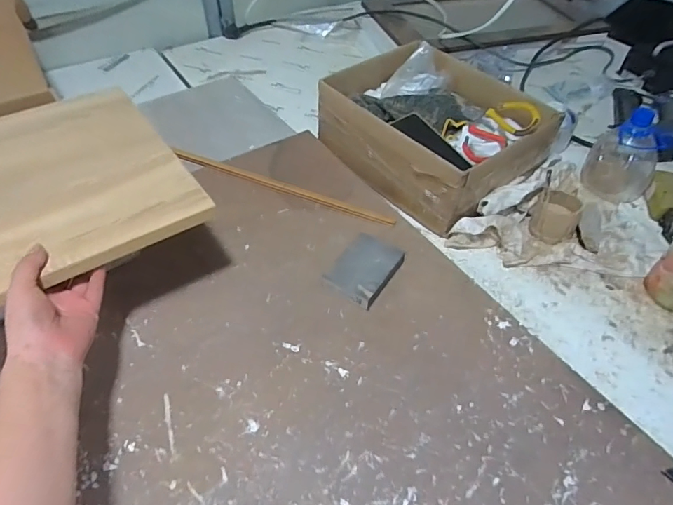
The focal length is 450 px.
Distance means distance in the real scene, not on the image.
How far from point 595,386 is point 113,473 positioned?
0.524 m

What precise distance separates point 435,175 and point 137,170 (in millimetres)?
381

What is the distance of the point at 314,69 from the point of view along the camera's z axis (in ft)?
3.299

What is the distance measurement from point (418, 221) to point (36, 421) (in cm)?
52.8

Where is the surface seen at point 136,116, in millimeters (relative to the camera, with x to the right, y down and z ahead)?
(-288, -195, 640)

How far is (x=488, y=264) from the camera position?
63.3 cm

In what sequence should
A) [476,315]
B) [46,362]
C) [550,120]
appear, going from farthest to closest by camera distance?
[550,120] > [476,315] > [46,362]

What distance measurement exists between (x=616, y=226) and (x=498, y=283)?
9.33 inches

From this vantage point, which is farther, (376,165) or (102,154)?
(376,165)

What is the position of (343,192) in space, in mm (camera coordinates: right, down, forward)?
(11, -96, 717)

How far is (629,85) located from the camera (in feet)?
3.258

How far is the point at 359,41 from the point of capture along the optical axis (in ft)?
3.532

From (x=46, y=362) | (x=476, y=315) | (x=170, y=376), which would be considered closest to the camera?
(x=46, y=362)

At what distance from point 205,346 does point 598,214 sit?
59.9cm

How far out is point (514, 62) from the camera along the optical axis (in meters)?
1.005

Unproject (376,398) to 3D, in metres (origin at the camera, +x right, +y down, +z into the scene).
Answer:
(0.043, 0.158, 0.484)

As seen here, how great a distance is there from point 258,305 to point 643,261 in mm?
536

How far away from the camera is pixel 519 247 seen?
2.065 ft

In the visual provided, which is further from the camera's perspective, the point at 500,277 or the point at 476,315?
the point at 500,277

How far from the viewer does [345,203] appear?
0.697 metres

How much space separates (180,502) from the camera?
0.413m

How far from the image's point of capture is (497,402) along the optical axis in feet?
1.591
